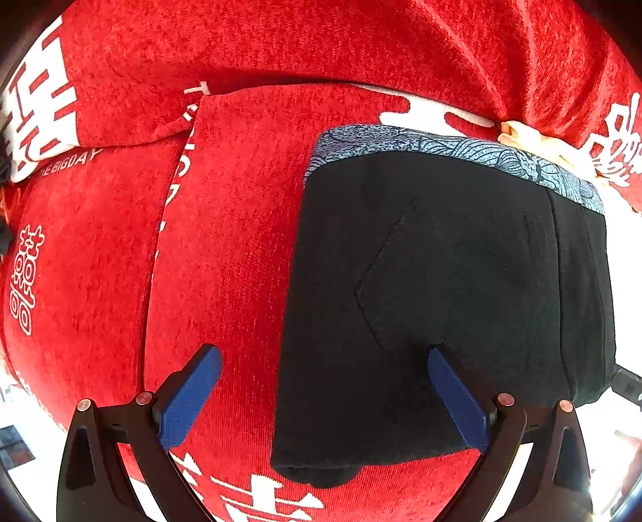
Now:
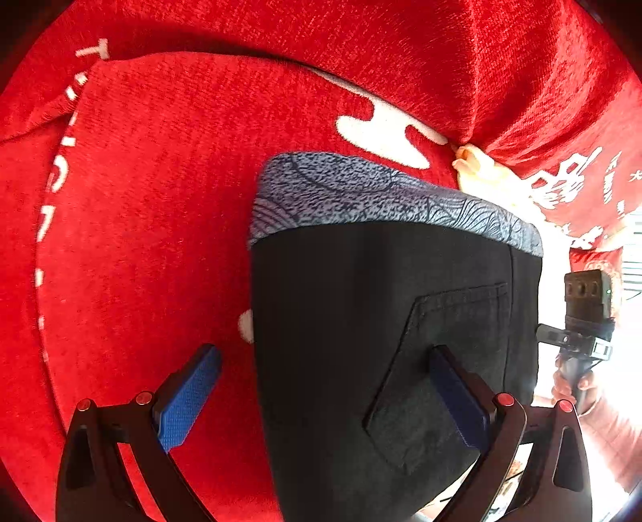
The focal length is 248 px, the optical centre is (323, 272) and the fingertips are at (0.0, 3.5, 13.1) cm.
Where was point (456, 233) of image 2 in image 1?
[457, 162]
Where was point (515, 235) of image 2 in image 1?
[549, 177]
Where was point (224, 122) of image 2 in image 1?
[297, 126]
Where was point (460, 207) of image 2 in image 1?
[457, 141]
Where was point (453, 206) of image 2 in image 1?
[449, 140]
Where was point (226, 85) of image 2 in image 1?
[293, 103]
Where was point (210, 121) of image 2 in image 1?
[288, 127]
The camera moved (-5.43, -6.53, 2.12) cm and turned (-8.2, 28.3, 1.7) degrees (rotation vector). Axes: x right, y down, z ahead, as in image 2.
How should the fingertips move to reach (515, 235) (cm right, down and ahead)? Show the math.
In image 1: (549, 177)
Lens distortion: too large to triangulate
Estimated depth ≈ 14.8 cm
Right of the camera ≈ 15.0 cm
Down from the camera ≈ -2.9 cm
From the fingertips = (right, down, depth) − fingertips = (15.0, -2.9, 14.8) − (0.0, 3.5, 13.1) = (15.0, -6.4, 1.7) cm
Is that point where the fingertips would close? no
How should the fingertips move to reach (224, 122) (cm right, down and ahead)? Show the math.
In image 1: (297, 126)
Lens distortion: too large to triangulate
Estimated depth ≈ 11.9 cm
Right of the camera ≈ -5.8 cm
Down from the camera ≈ -8.9 cm
From the fingertips = (right, down, depth) − fingertips = (-5.8, -8.9, 11.9) − (0.0, 3.5, 13.1) = (-5.8, -12.4, -1.2) cm
Is that point where the fingertips would close? no
